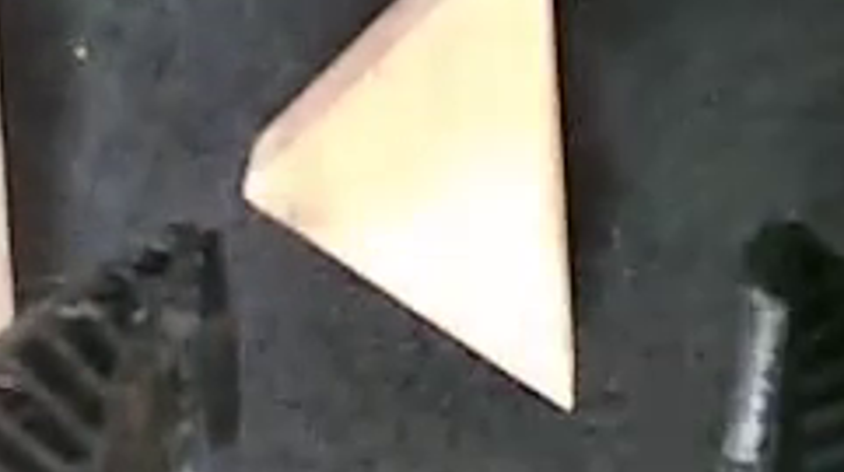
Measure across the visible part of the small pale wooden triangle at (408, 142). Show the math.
True size ≈ 2.5 cm
Opposite edges: (254, 152), (562, 134)
Size in the image = √((562 − 254)² + (152 − 134)²) = 309 px
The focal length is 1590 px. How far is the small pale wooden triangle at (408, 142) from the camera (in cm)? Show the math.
Depth = focal length × true size ÷ size in the image = 1590 × 2.5 ÷ 309 = 12.9 cm
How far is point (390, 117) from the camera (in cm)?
12.2
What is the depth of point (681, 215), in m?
0.136
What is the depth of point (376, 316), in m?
0.145
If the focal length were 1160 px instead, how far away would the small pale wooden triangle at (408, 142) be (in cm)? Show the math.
Depth = focal length × true size ÷ size in the image = 1160 × 2.5 ÷ 309 = 9.4 cm
